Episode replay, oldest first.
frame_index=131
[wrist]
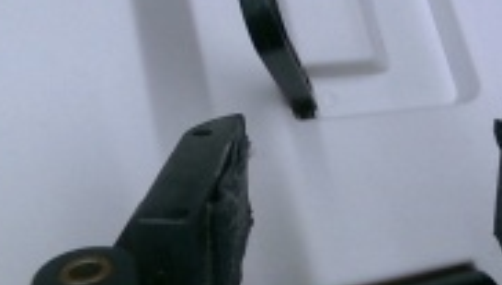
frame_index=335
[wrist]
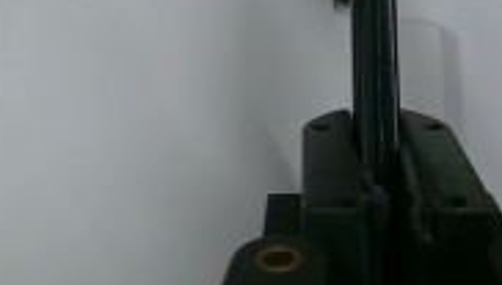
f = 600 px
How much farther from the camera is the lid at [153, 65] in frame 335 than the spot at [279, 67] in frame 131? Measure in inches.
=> 1.2
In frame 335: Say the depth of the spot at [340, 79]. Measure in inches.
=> 6.6
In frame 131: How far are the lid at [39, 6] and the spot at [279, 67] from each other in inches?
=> 2.5
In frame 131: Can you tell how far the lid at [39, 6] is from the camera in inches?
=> 6.0
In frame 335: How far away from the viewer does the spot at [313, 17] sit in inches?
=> 6.7
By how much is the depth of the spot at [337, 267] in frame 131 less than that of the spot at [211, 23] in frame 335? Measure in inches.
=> 0.9
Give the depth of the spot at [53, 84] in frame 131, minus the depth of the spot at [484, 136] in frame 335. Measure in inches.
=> -1.0
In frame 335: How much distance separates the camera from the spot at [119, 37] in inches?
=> 6.4
